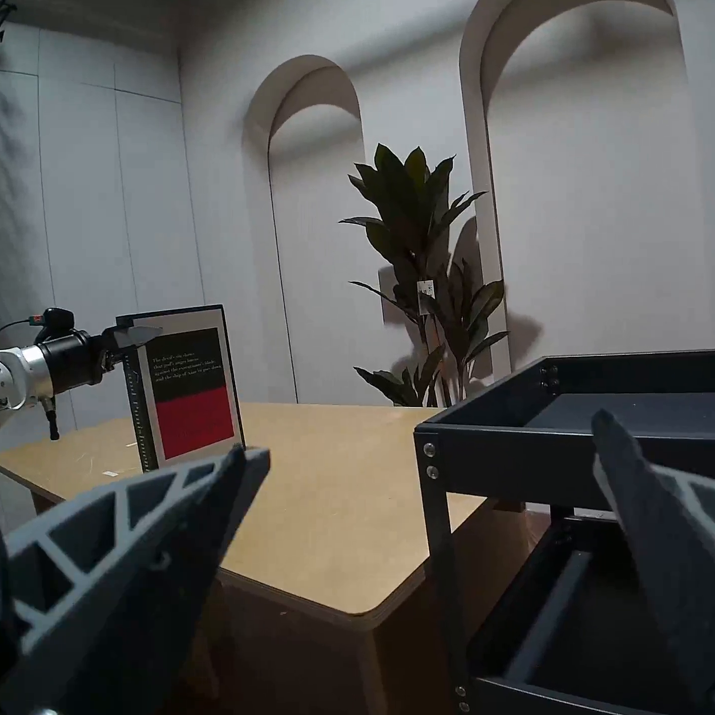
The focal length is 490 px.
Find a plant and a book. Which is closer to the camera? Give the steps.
Plant: pixel (408, 233), depth ≈ 176.5 cm
Book: pixel (179, 378), depth ≈ 76.1 cm
Depths: 76.1 < 176.5
Answer: book
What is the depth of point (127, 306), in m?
2.335
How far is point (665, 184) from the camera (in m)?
1.693
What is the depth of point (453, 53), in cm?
184.3
